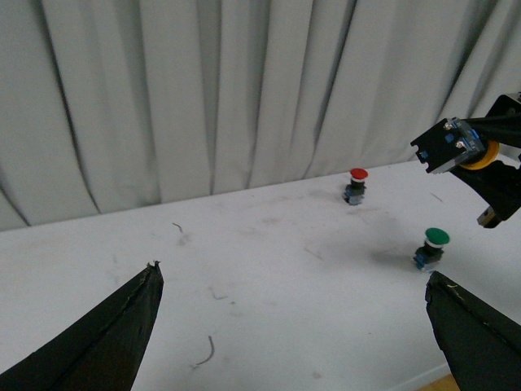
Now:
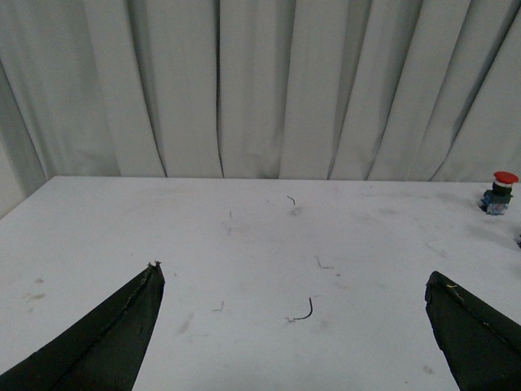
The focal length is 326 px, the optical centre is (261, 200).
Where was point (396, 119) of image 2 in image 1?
[264, 133]
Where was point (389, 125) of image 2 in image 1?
[258, 139]
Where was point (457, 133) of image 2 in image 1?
[317, 137]
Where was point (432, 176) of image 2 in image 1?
[304, 174]
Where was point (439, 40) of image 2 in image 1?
[288, 61]
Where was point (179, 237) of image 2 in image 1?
[59, 302]
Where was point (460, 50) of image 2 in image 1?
[308, 68]
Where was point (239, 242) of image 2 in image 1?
hidden
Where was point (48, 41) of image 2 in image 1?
out of view
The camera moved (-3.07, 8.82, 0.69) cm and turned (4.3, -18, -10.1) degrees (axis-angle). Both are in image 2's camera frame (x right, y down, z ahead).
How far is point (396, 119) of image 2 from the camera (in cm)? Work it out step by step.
In image 1: (264, 133)
Lens distortion: small
With the camera's turn undone = (264, 133) rotated by (-4.3, 18, 10.1) degrees = (379, 166)
Shift in y = 166 - 119 = 47 px
Pixels from centre = 166 - 200 = -34 px
Depth = (focal length * move down - pixels from centre * move ahead) / shift = (326 * 8.82 - (-34) * 0.69) / 47 = (2875.32 - (-23.46)) / 47 = 2898.78 / 47 = 61.7 cm
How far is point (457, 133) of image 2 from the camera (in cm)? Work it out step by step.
In image 1: (317, 137)
Lens distortion: small
With the camera's turn undone = (317, 137) rotated by (-4.3, 18, 10.1) degrees = (440, 178)
Shift in y = 178 - 133 = 45 px
Pixels from centre = 178 - 200 = -22 px
Depth = (focal length * move down - pixels from centre * move ahead) / shift = (326 * 8.82 - (-22) * 0.69) / 45 = (2875.32 - (-15.18)) / 45 = 2890.5 / 45 = 64.2 cm
